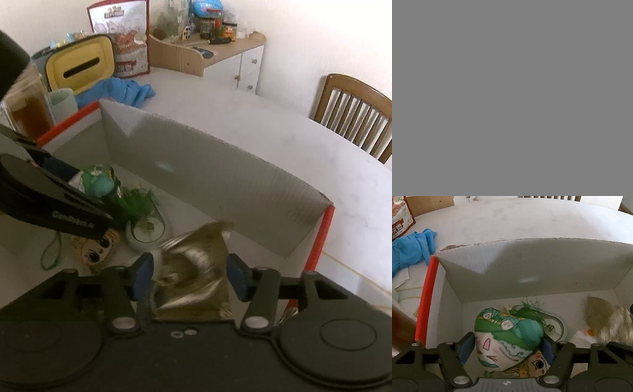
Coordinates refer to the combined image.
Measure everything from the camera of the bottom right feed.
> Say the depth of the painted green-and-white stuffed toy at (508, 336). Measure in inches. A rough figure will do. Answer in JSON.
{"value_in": 5}
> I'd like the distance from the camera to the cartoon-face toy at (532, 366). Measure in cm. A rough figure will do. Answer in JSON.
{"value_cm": 16}
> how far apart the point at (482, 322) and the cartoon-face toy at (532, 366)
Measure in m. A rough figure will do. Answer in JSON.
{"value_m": 0.08}
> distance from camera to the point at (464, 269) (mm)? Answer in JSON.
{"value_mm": 167}
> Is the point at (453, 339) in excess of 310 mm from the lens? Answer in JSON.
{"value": false}
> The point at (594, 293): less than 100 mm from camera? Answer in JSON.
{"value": false}
